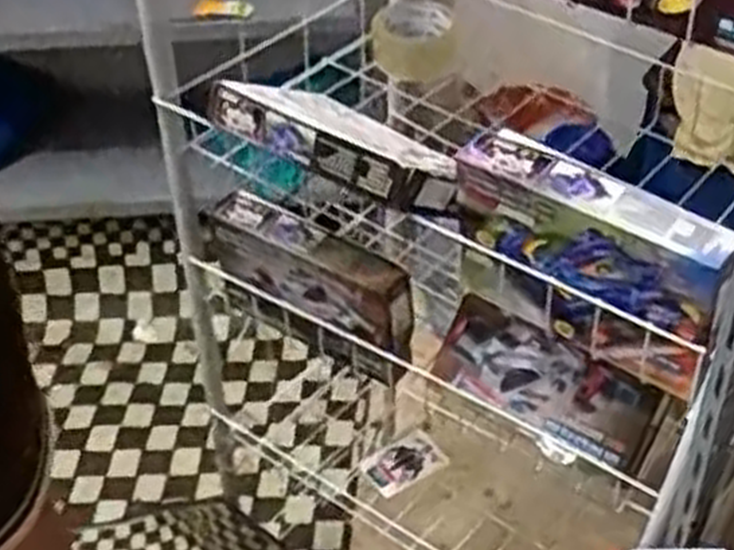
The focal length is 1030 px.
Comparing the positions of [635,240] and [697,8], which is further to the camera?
[635,240]

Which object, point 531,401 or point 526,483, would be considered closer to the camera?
point 531,401

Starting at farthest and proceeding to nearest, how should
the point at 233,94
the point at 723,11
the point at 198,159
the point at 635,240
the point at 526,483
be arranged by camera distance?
1. the point at 526,483
2. the point at 198,159
3. the point at 233,94
4. the point at 635,240
5. the point at 723,11

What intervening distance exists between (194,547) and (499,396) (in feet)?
2.849

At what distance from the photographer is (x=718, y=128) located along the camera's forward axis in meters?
1.744

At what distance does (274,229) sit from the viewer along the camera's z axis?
109.9 cm

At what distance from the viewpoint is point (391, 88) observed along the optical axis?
1.219 meters

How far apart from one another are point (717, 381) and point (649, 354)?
0.116 m

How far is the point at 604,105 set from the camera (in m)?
2.107

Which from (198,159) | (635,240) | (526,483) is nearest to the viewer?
(635,240)

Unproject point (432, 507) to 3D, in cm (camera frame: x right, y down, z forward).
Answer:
(11.8, 41.5, 183.9)

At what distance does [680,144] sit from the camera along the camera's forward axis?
189.5cm

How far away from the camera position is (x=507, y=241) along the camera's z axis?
83.2cm

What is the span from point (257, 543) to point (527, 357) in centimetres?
74.1

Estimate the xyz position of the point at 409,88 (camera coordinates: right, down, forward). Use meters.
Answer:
(0.051, -0.215, 1.201)

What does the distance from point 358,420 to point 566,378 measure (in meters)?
1.009

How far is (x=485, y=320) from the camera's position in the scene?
1.087 m

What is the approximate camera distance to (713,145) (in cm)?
180.3

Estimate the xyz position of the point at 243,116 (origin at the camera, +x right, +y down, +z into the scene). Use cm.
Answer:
(-10.8, -14.4, 97.2)

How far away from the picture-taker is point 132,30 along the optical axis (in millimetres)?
2121

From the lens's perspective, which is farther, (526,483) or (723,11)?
(526,483)

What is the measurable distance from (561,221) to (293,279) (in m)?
0.402

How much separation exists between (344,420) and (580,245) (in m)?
1.271
